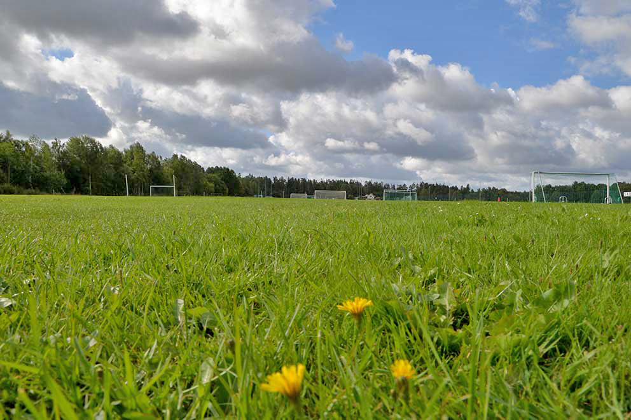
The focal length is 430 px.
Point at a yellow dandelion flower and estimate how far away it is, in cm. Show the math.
Position in the image: (286, 381)
Endpoints: (263, 390), (304, 374)
Size in the image = √((304 − 263)² + (390 − 374)²) = 44 px
Real size ≈ 2.7 cm
Distance from the camera = focal length × real size ÷ size in the image = 430 × 2.7 ÷ 44 = 26.4 cm
